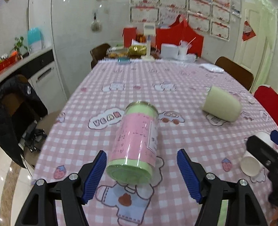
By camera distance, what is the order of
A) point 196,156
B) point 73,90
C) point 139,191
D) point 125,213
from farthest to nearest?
point 73,90
point 196,156
point 139,191
point 125,213

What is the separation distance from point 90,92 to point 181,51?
683 millimetres

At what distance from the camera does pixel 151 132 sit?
0.181 m

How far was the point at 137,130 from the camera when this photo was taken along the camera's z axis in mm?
175

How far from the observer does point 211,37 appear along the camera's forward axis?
0.970m

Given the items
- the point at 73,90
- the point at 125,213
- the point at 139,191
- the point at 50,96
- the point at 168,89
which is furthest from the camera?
the point at 73,90

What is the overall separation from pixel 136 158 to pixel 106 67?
0.539 metres

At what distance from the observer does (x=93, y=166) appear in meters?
0.088

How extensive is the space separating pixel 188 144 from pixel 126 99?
0.689 feet

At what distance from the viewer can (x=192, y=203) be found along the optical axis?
0.142 meters

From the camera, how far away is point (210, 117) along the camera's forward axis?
0.301m

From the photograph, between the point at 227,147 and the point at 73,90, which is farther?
the point at 73,90

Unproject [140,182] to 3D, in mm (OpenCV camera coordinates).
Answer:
(3, 97, 156)

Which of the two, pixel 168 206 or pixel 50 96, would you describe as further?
pixel 50 96

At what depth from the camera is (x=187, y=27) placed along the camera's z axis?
30.23 inches

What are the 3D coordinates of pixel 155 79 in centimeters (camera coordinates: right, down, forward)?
(6.1, -12.9, 46.4)

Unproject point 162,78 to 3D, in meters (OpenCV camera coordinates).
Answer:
(0.094, -0.140, 0.477)

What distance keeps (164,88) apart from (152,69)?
0.641 feet

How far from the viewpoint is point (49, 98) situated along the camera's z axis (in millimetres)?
1029

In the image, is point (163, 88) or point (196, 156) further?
point (163, 88)

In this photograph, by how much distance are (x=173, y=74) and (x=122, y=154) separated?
46.4cm

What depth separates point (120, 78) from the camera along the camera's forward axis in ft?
1.533

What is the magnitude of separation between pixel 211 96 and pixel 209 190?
26.5cm
